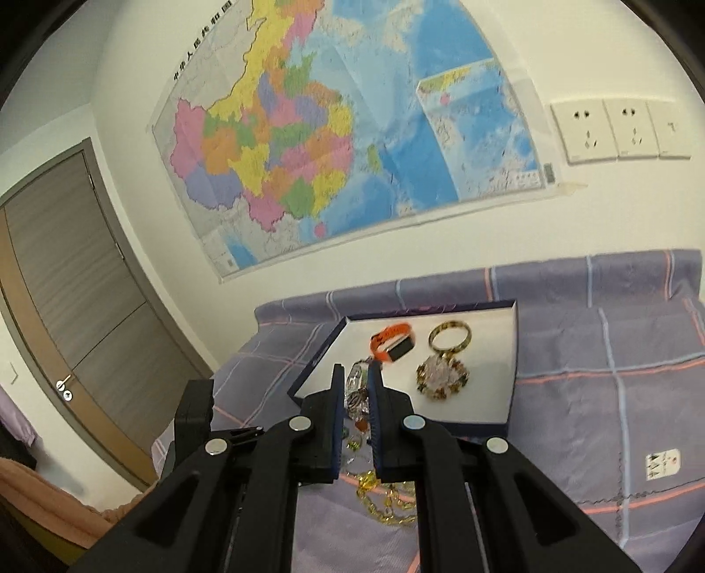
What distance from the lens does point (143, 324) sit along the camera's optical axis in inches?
45.60

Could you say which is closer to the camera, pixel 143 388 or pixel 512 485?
pixel 512 485

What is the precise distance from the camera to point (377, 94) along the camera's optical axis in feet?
1.014

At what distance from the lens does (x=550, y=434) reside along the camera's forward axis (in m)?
0.180

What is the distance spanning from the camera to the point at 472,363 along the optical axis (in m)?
0.304

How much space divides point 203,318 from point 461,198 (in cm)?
122.2

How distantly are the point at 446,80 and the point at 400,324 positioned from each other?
0.371m

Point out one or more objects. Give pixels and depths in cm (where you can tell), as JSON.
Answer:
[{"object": "bedspread", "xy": [617, 396]}, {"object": "door", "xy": [74, 286]}, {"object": "crystal bead necklace", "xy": [358, 392]}, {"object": "large map", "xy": [331, 132], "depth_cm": 38.1}]

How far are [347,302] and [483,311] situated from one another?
0.288 m

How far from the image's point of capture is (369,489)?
226mm

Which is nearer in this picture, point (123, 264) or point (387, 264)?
point (387, 264)

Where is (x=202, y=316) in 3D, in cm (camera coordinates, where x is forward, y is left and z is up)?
(115.5, 72.4, -5.7)

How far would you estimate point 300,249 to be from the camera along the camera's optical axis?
0.577 metres

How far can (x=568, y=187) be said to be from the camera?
25.8 centimetres

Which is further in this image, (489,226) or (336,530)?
(489,226)

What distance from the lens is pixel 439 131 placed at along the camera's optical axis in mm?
309

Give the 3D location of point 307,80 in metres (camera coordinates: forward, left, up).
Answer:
(0.333, 0.078, 0.376)

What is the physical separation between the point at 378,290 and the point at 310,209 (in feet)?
0.675
